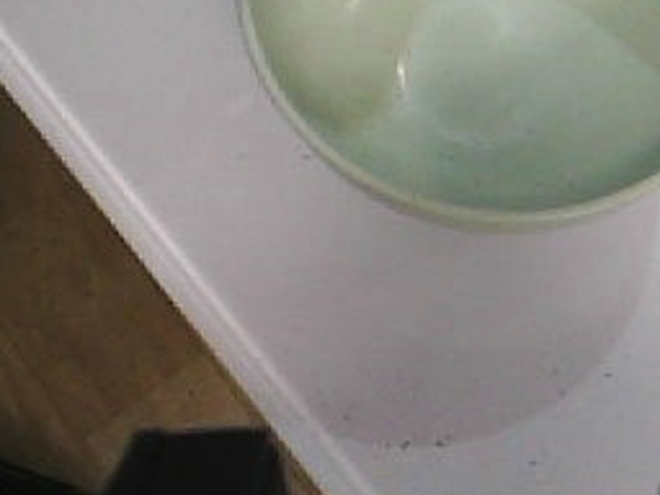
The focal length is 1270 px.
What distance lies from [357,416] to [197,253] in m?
0.065

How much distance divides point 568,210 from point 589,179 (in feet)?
0.128

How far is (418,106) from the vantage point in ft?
1.177

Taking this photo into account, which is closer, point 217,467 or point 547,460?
point 217,467

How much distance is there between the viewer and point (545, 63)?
1.187ft

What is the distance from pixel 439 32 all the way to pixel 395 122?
0.032 metres

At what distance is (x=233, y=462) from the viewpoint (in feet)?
0.349

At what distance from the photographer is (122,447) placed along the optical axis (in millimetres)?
1243

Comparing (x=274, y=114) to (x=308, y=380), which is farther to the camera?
(x=274, y=114)

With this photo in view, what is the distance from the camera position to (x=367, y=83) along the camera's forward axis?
0.353m

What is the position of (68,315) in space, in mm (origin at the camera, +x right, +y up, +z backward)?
(-256, -66, -1291)

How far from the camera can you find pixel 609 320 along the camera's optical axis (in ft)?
1.152

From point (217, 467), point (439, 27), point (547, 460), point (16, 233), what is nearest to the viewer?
point (217, 467)

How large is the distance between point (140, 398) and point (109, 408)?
30mm

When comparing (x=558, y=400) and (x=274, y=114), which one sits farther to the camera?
(x=274, y=114)

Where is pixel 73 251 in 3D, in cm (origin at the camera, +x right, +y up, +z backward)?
(-25.7, -0.3, -131.3)

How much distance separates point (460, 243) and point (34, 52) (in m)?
0.140

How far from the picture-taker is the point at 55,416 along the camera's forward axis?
1258 millimetres

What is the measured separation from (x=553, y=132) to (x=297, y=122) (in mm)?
92

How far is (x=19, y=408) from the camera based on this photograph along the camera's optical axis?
49.70 inches

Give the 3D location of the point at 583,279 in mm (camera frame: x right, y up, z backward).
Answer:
(72, -9, -355)

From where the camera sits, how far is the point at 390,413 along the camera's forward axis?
1.133 ft

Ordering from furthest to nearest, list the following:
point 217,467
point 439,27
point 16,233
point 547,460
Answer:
1. point 16,233
2. point 439,27
3. point 547,460
4. point 217,467
